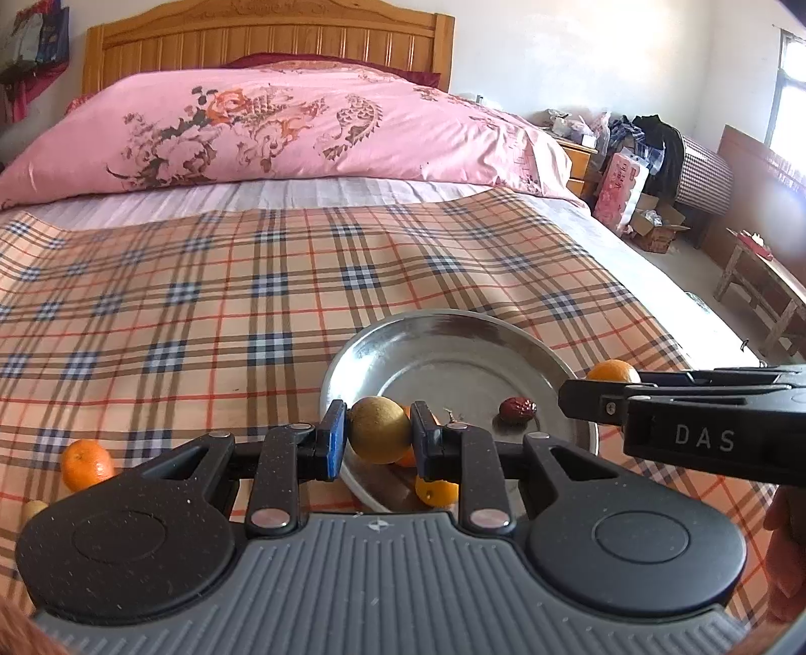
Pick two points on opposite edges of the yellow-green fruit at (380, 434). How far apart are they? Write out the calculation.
Actual size ~ 2.6 cm
Endpoints: (380, 396), (380, 463)
Apparent size = 463 - 396 = 67 px
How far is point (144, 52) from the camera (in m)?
1.212
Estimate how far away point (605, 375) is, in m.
0.156
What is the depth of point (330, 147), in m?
0.705
